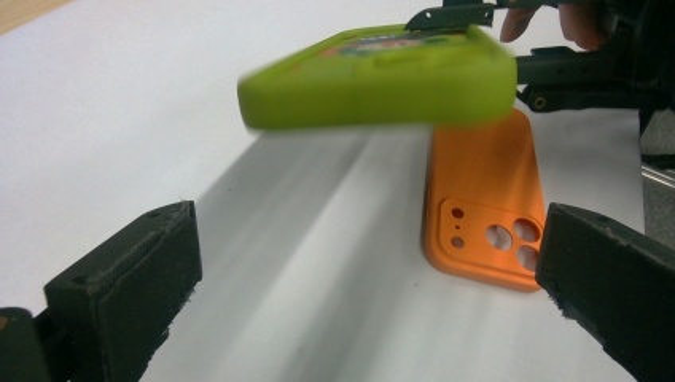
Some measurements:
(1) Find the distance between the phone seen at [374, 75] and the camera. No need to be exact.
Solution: ~4 in
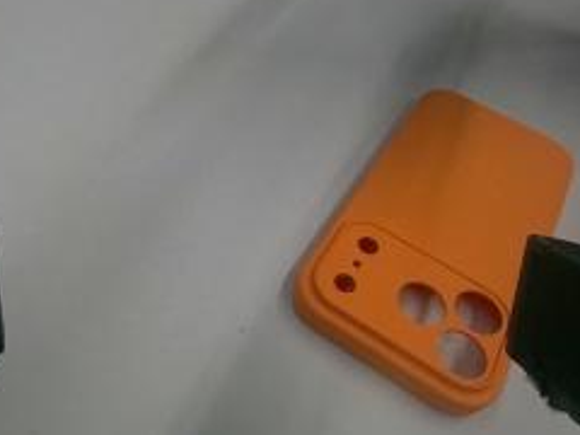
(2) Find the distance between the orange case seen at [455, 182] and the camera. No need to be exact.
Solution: ~9 in
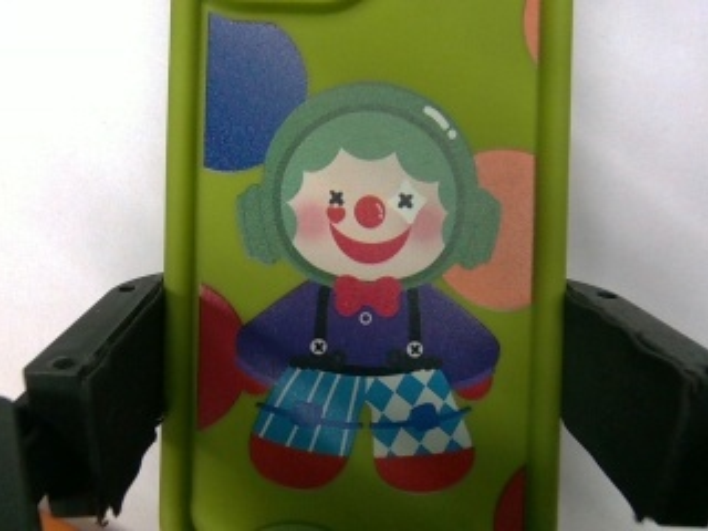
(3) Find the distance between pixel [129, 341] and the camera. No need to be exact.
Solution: ~2 in
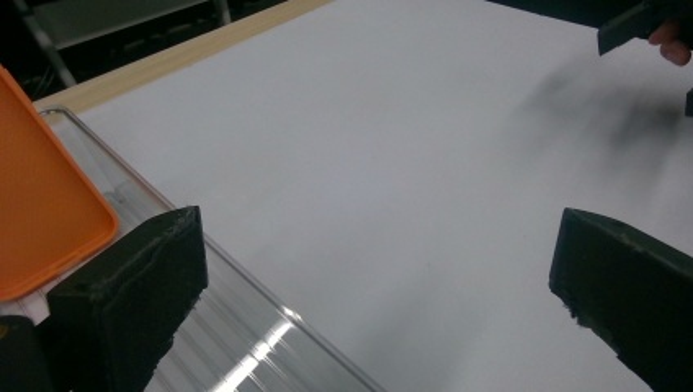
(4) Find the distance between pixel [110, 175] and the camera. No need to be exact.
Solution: ~11 in
